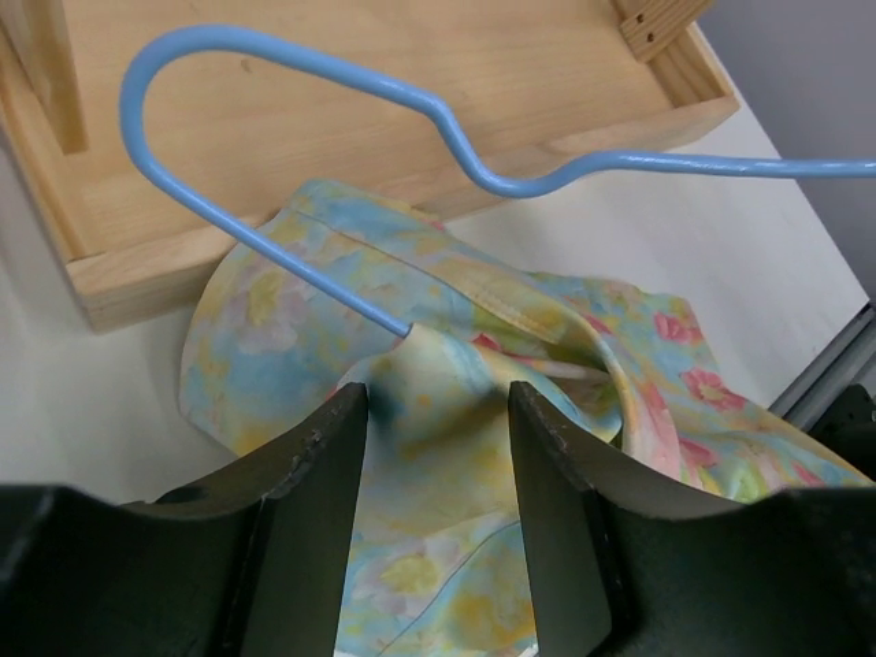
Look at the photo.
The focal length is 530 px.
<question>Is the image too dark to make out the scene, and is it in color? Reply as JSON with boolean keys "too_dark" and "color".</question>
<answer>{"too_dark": false, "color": true}</answer>
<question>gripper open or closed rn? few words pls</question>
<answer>Open, fingers apart</answer>
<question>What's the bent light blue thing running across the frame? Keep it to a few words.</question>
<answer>A bent blue rod, like hanger wire</answer>
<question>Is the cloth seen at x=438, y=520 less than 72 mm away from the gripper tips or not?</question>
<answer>Yes</answer>
